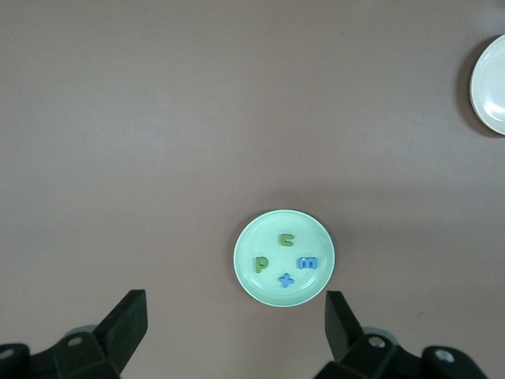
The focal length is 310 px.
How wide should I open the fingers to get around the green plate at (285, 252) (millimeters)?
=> roughly 200 millimeters
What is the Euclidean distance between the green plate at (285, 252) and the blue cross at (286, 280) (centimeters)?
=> roughly 5.8 centimeters
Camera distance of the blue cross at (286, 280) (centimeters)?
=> roughly 62.2 centimeters
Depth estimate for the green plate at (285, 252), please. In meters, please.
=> roughly 0.623 meters
